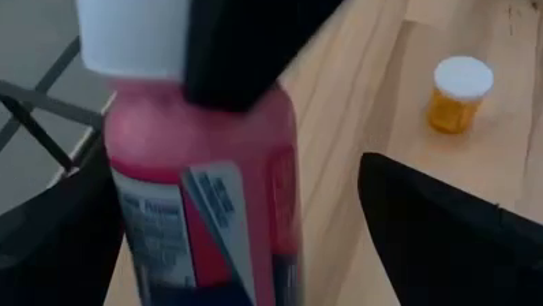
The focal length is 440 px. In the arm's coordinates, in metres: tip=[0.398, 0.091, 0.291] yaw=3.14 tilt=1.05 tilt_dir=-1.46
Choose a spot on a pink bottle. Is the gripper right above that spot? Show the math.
Pink bottle: at (203, 197)
Going straight down, the gripper lands at: (253, 177)
Gap right in the image: about -0.007 m
Gap up in the image: about -0.019 m
Image right, in the arm's axes = (cos(yaw), sin(yaw)) = (cos(3.14), sin(3.14)) = (-1.000, 0.002)
Image up, in the arm's axes = (-sin(yaw), cos(yaw)) = (-0.002, -1.000)
Move = gap right * image right + gap up * image up = -0.007 * (-1.000, 0.002) + (-0.019) * (-0.002, -1.000) = (0.007, 0.019) m
Target = tip + move = (0.398, 0.091) + (0.007, 0.019) = (0.405, 0.110) m
Length of the move = sqrt(0.007^2 + 0.019^2) = 0.02025 m
Lined up (within 0.02 m)? 0.02025 >= 0.02, so no
